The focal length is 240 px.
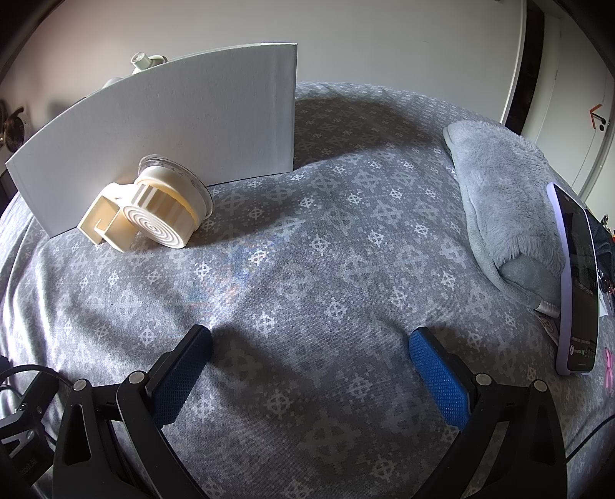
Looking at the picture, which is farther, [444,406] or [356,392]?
[356,392]

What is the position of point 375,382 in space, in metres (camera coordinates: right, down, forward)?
(0.033, 0.062, 0.104)

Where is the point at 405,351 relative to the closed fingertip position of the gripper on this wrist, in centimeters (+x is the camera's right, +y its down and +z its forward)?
(5.0, 1.3, -1.7)

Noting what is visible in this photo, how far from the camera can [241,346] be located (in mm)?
112

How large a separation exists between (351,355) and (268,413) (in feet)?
0.17

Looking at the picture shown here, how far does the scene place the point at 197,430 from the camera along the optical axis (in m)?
0.08

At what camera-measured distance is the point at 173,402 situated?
6.5cm

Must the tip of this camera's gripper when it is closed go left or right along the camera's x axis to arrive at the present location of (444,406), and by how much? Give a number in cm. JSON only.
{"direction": "right", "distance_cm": 4.9}

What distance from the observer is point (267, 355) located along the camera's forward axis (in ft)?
0.36

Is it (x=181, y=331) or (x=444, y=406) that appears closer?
(x=444, y=406)

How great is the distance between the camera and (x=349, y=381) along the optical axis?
0.343 ft

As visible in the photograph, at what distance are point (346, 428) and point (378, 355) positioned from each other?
4.1cm

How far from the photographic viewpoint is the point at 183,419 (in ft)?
0.28

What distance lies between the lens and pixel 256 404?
96 mm

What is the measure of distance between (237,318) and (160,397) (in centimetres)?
6.5

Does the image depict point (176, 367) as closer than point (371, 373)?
Yes

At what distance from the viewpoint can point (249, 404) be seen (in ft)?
0.32

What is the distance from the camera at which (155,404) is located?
54 mm

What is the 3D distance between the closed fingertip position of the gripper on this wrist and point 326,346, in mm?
19

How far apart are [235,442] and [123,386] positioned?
0.197ft

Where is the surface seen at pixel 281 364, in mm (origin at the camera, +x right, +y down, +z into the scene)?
(-13, 52, 109)

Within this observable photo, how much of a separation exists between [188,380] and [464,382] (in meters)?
0.10

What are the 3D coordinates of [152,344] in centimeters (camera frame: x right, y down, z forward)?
(-8.6, 4.8, 10.5)
